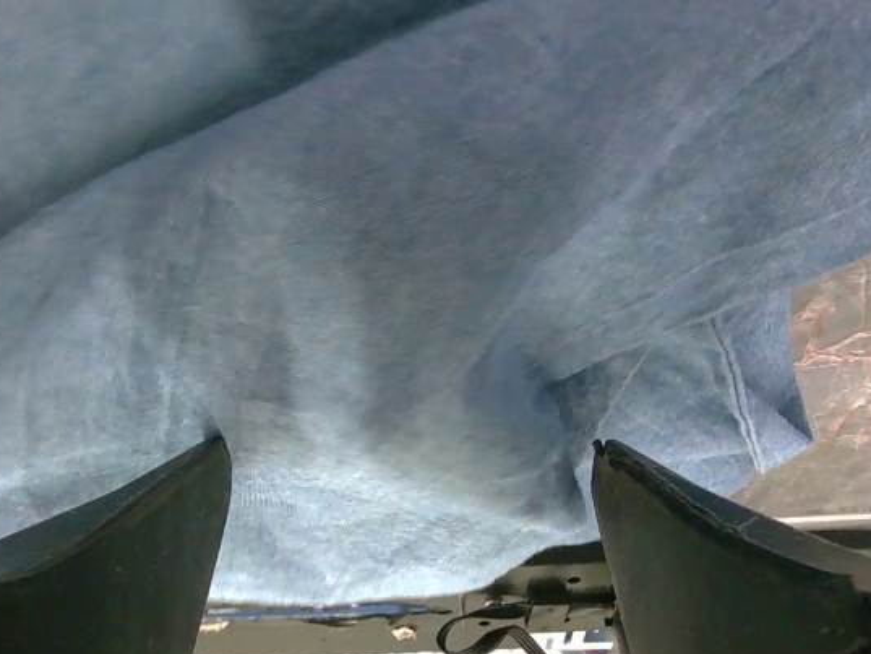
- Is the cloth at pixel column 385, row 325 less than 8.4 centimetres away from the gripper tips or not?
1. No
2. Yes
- 2
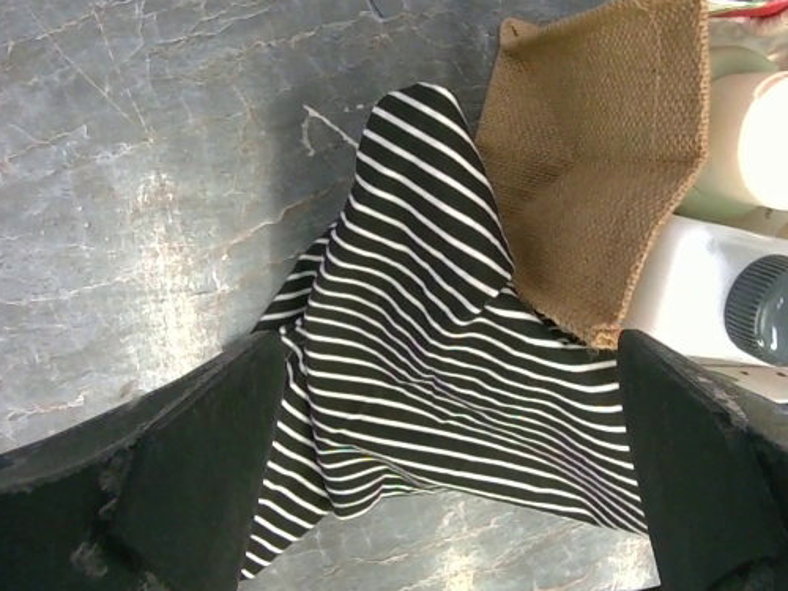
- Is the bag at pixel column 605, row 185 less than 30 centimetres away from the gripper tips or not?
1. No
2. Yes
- 2
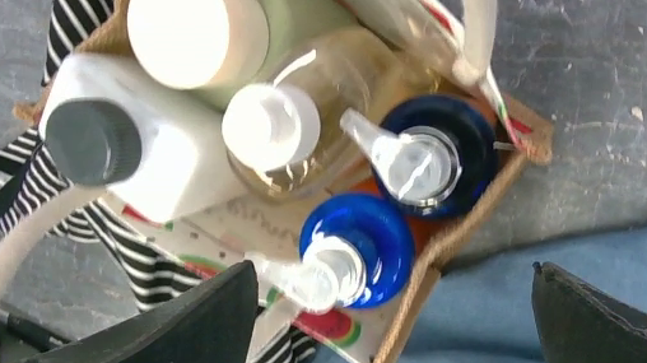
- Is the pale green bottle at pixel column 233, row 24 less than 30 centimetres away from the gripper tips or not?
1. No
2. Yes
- 2
